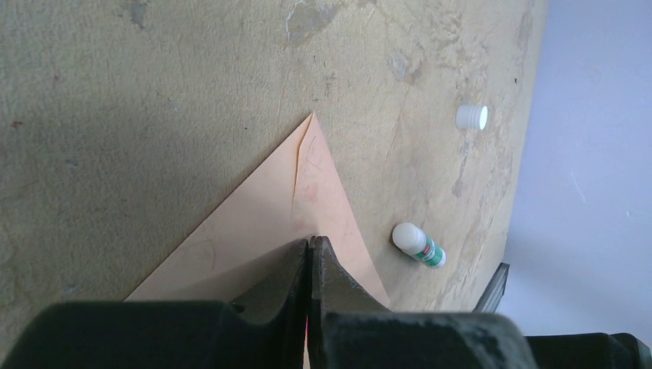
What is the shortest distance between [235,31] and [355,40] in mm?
67

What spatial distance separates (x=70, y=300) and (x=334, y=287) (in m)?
0.067

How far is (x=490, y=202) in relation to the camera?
46.3 centimetres

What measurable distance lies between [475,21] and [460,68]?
4.7 centimetres

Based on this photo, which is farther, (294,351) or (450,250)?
(450,250)

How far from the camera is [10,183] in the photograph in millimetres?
70

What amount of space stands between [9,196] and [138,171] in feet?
0.085

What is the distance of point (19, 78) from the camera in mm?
68

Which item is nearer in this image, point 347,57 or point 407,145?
point 347,57

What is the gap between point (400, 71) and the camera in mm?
190

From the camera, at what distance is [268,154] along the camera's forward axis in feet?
0.412

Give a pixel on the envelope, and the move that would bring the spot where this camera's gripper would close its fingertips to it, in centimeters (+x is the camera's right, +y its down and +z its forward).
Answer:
[261,207], offset (-1.9, -1.6, -2.2)

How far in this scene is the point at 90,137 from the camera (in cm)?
8.0

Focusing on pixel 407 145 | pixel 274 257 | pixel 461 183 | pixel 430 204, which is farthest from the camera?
pixel 461 183

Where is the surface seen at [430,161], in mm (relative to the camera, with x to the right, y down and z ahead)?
(76, -20, 253)

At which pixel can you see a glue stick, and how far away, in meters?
[419,247], 0.220 meters

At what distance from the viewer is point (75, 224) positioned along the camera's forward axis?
0.081m

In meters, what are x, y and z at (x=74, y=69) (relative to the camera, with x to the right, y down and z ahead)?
(-0.059, -0.027, 0.075)

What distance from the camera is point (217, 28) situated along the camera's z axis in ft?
0.326
